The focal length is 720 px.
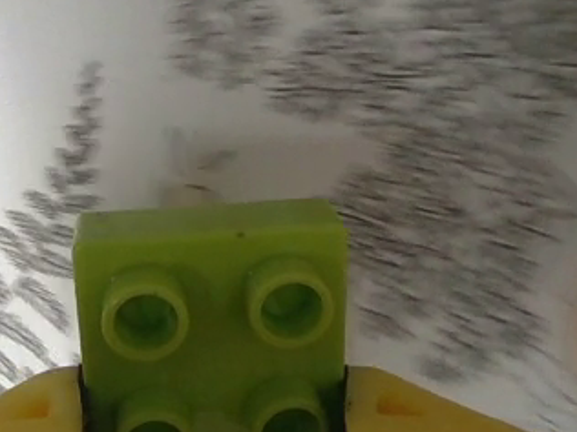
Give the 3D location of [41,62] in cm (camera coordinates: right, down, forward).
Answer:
(-3.7, -2.3, 10.3)

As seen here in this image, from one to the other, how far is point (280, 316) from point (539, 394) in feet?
0.250

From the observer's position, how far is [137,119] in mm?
109

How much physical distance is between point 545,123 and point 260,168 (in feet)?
0.160

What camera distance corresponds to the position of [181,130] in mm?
111

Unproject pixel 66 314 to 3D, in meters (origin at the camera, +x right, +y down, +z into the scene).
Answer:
(-0.037, 0.016, 0.116)

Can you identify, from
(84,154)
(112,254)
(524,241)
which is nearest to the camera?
(112,254)

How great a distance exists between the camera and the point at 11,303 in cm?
11.4

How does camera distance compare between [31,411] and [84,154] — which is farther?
[84,154]

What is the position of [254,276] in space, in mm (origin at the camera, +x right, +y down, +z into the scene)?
(-4, 7, 81)

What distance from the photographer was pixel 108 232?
0.262 feet

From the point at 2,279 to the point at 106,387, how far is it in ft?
0.130

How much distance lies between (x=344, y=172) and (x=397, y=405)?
45 millimetres

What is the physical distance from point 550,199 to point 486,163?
14 mm

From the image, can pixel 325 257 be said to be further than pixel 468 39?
No

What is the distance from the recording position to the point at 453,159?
0.122 metres

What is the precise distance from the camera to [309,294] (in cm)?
8.5

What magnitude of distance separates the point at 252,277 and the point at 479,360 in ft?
0.227

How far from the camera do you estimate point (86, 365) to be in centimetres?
8.2

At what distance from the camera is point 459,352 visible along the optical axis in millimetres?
134

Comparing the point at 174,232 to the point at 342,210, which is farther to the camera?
the point at 342,210

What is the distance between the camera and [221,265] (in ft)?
0.264

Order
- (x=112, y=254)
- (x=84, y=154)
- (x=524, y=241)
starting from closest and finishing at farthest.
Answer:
(x=112, y=254) → (x=84, y=154) → (x=524, y=241)
